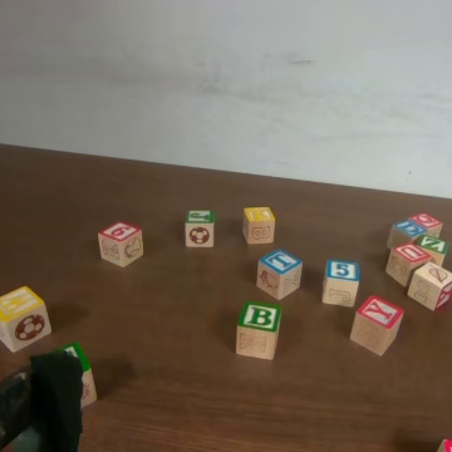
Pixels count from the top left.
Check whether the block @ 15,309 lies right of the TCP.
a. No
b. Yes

a

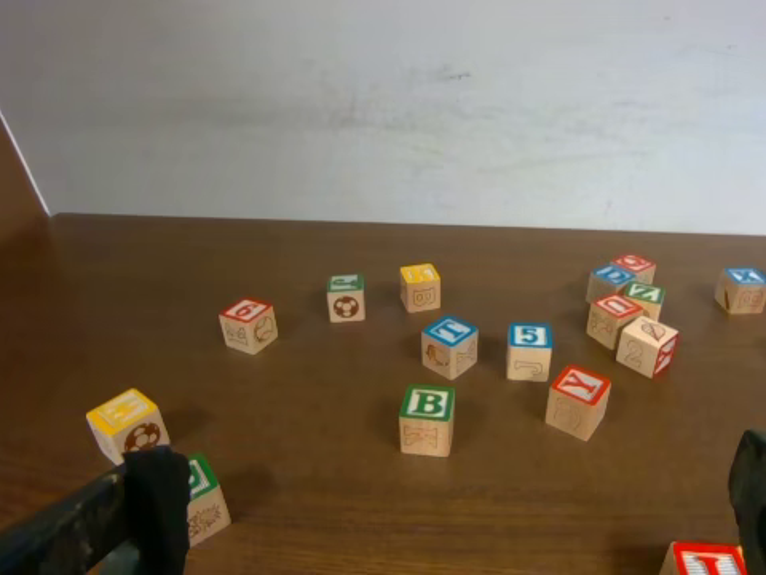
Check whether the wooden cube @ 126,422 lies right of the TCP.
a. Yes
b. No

b

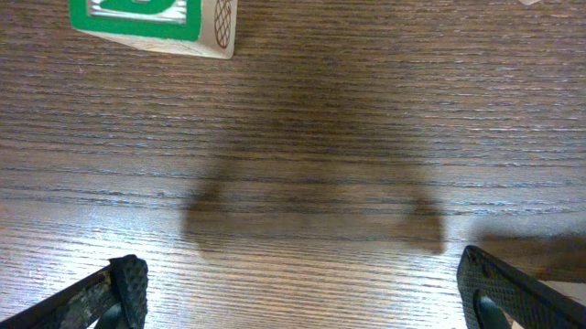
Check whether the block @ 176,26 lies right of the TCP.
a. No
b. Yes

a

